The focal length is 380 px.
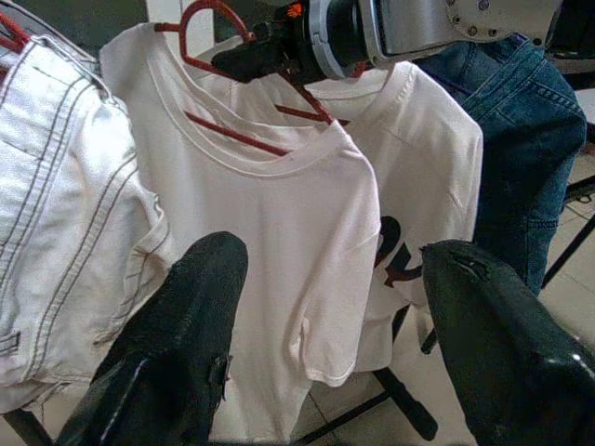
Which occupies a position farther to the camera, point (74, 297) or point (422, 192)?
point (422, 192)

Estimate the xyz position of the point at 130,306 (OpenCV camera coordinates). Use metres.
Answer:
(-0.128, 0.062, 0.286)

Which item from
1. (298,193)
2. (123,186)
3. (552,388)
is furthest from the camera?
(298,193)

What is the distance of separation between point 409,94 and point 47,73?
11.68 inches

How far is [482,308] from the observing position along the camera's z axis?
0.071 metres

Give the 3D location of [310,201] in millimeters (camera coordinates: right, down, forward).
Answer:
(10, -22, 353)

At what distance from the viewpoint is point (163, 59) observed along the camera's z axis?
13.25 inches

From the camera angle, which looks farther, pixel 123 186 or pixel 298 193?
pixel 298 193

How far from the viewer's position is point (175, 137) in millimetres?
364

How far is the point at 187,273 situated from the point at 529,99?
465mm

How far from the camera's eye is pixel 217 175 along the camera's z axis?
372mm

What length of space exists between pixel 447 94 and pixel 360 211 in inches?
6.11

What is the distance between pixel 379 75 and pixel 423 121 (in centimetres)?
6.3

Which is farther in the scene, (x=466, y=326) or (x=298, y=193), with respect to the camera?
(x=298, y=193)

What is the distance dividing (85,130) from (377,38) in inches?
7.43

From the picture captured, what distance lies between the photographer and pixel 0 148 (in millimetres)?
200

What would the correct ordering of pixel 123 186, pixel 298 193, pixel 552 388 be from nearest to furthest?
pixel 552 388 → pixel 123 186 → pixel 298 193

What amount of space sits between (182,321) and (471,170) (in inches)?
15.12

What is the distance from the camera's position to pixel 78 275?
25.3cm

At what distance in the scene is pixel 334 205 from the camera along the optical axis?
0.344 meters

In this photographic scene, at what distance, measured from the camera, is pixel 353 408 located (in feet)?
2.852

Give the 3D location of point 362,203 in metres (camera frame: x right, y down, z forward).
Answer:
(0.055, -0.018, 0.331)

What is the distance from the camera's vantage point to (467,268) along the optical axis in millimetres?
79
